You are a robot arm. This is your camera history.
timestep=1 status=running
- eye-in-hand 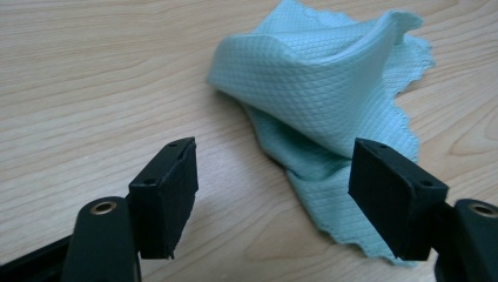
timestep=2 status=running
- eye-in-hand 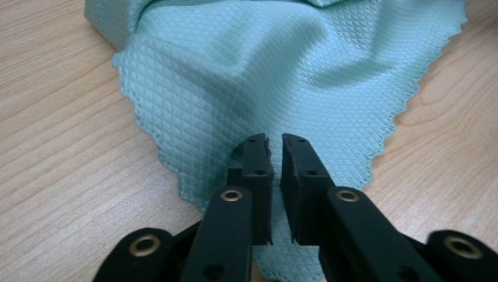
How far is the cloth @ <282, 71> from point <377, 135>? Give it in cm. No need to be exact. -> About 5 centimeters
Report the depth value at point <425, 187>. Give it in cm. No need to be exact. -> About 12 centimeters
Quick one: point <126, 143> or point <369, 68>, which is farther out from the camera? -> Point <369, 68>
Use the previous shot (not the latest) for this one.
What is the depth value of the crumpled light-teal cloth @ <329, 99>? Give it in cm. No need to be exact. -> About 11 centimeters
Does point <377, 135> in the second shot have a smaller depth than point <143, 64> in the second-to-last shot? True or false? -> True
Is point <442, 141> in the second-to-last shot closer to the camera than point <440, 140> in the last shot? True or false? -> False
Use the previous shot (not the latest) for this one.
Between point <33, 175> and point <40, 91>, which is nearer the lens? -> Point <33, 175>
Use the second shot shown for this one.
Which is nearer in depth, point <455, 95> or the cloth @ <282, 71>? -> The cloth @ <282, 71>
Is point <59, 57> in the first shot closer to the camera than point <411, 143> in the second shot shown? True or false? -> False
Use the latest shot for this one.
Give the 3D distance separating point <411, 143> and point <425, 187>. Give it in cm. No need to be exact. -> About 2 centimeters
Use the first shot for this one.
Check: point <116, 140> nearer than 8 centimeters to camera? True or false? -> False
